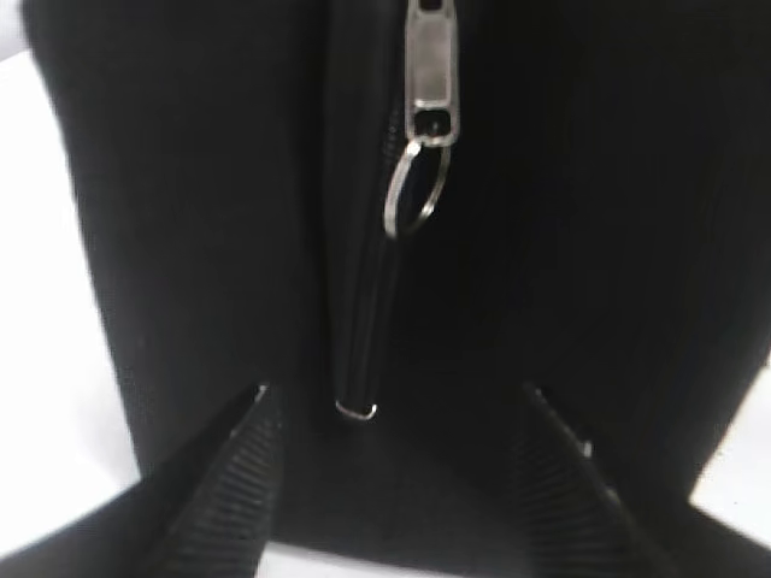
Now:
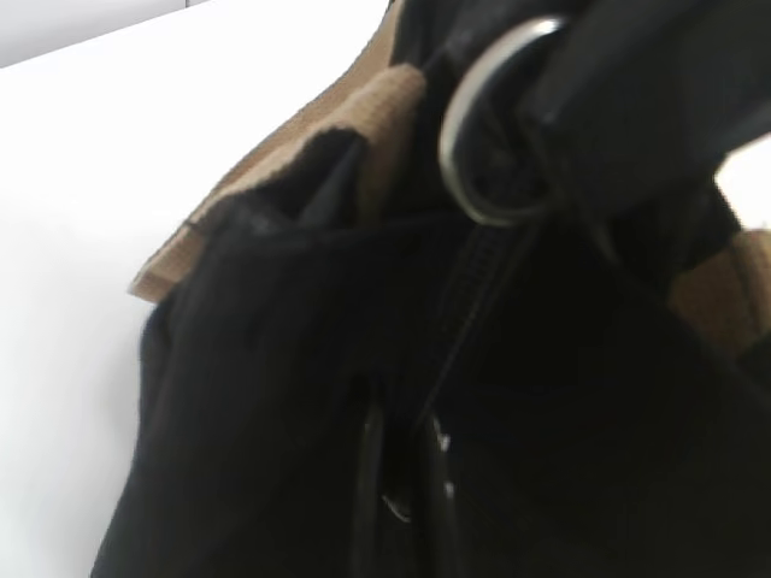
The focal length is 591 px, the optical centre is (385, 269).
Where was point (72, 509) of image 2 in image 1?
[118, 432]
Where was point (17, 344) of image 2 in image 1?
[48, 296]
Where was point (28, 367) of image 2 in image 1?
[60, 314]
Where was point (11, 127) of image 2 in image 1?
[22, 118]
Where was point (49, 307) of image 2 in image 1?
[75, 260]
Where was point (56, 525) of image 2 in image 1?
[103, 449]
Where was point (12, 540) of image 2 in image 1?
[61, 469]
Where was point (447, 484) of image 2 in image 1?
on the gripper
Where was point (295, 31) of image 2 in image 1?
out of view
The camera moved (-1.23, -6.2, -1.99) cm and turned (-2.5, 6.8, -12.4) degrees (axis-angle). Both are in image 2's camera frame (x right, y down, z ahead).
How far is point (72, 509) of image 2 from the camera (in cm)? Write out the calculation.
Match in image 1: (118, 432)
Lens distortion: small
With the camera's turn undone = (118, 432) rotated by (2.5, -6.8, 12.4) degrees = (3, 343)
Shift in y = 343 - 509 = -166 px
Pixels from centre = 343 - 269 = 74 px
Depth = (focal length · move down - pixels from centre · move ahead) / shift = (591 · (-6.2) - 74 · (-1.99)) / (-166) = (-3664.2 - (-147.26)) / (-166) = -3516.94 / (-166) = 21.2 cm
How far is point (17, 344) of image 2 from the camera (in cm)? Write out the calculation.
Match in image 1: (48, 296)
Lens distortion: small
With the camera's turn undone = (48, 296) rotated by (2.5, -6.8, 12.4) degrees = (-47, 185)
Shift in y = 185 - 344 = -159 px
Pixels from centre = 185 - 269 = -84 px
Depth = (focal length · move down - pixels from centre · move ahead) / shift = (591 · (-6.2) - (-84) · (-1.99)) / (-159) = (-3664.2 - 167.16) / (-159) = -3831.36 / (-159) = 24.1 cm
